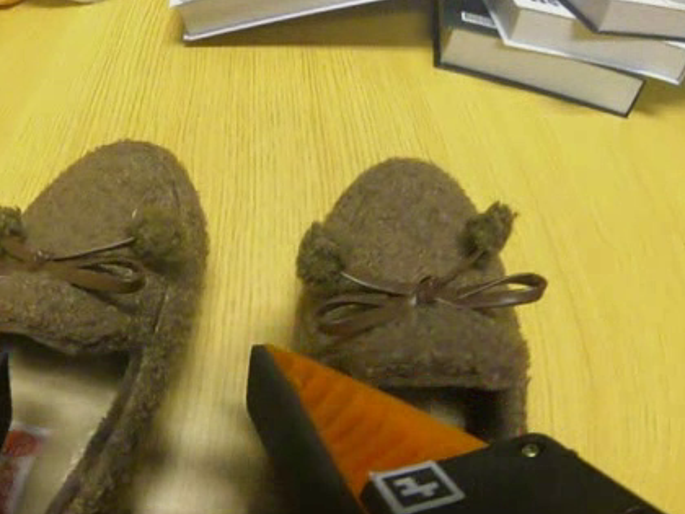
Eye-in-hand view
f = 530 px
Can you estimate how far the surface at column 144, row 90 is from the surface at column 49, row 297, in centimeters? Answer: 21.6 cm
What's the spatial distance between the surface at column 349, row 136 and the surface at column 185, row 439, in centimeters? Answer: 20.2 cm
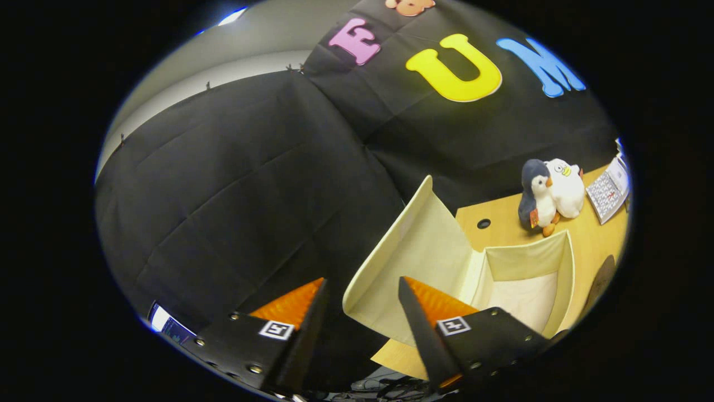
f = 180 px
Can you estimate how far the surface at column 254, row 226 is from the surface at column 333, row 92, in centimeters? Answer: 82.4 cm
What's the spatial distance between the surface at column 471, row 197 and the surface at column 260, row 224, in centimeters? Answer: 89.6 cm
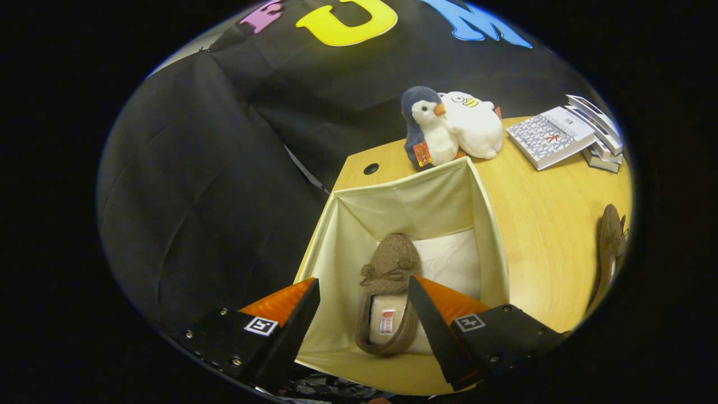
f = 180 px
Can you estimate how far the surface at column 436, row 151 is from the surface at column 369, row 113, in centimeters? Answer: 36.8 cm
What's the spatial distance between the surface at column 314, row 91 and the surface at column 398, row 252, in centimeters? Answer: 67.9 cm
